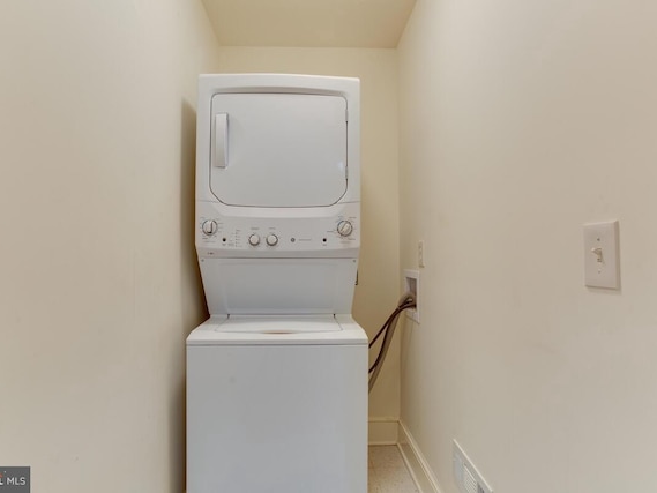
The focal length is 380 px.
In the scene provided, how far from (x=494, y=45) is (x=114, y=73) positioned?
107cm

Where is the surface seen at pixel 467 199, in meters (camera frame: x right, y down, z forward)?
(0.47, -0.16, 1.32)

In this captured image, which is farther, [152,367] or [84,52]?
[152,367]

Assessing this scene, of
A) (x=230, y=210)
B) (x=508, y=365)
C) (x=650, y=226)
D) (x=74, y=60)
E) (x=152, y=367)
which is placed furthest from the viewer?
(x=230, y=210)

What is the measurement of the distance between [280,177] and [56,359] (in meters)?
1.06

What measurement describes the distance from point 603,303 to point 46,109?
44.1 inches

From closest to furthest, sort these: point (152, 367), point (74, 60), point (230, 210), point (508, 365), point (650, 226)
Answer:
point (650, 226), point (74, 60), point (508, 365), point (152, 367), point (230, 210)

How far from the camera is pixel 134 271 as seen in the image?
1.12 meters

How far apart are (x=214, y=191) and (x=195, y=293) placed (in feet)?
1.63

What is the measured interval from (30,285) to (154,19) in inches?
40.0

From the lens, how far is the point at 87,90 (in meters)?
0.88

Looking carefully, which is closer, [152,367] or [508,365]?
[508,365]

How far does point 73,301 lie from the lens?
832 mm

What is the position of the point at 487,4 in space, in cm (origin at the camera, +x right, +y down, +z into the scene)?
(48, -74, 117)

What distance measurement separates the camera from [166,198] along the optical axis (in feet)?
4.64

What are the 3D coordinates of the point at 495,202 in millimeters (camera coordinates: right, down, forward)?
(483, -127, 1120)

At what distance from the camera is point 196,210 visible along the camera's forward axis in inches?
61.8

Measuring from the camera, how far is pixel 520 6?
987 mm

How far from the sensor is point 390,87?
2.35 m

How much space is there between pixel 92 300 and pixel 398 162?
1824mm

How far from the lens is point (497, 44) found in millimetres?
1117

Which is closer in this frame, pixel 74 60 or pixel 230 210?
pixel 74 60

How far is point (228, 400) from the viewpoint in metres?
1.35
